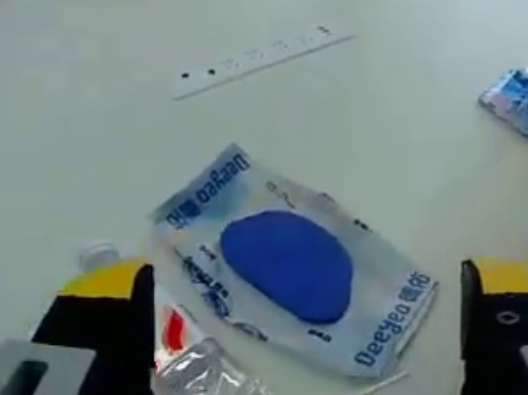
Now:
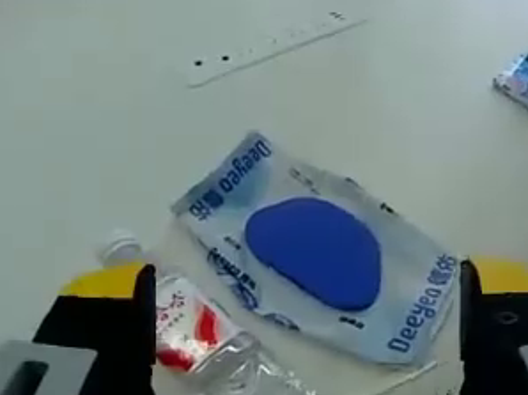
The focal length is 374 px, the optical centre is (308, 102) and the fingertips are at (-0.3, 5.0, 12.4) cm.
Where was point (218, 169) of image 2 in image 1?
[196, 180]
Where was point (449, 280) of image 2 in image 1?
[419, 297]
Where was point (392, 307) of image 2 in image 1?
[360, 321]
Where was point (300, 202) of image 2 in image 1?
[275, 215]
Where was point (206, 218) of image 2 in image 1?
[182, 228]
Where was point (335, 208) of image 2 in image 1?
[309, 222]
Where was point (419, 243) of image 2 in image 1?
[391, 259]
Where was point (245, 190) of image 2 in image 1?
[222, 201]
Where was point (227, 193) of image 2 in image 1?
[203, 204]
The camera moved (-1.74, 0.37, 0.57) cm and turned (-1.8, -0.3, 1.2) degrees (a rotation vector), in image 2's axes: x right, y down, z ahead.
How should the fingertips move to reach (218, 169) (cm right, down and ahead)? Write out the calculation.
Match in image 1: (196, 180)
Lens distortion: too large to triangulate
Depth by eye ≈ 28.7 cm
Right of the camera ≈ -7.1 cm
Down from the camera ≈ 5.3 cm
Offset = (right, down, depth) - fingertips = (-7.1, 5.3, 28.7) - (-0.3, 5.0, 12.4) = (-6.8, 0.3, 16.3) cm
Between the fingers? no
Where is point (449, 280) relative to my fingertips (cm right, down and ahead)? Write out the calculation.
Match in image 1: (419, 297)
Lens distortion: too large to triangulate
Depth by eye ≈ 23.8 cm
Right of the camera ≈ 10.3 cm
Down from the camera ≈ 13.1 cm
Offset = (right, down, depth) - fingertips = (10.3, 13.1, 23.8) - (-0.3, 5.0, 12.4) = (10.6, 8.1, 11.4) cm
Between the fingers? no
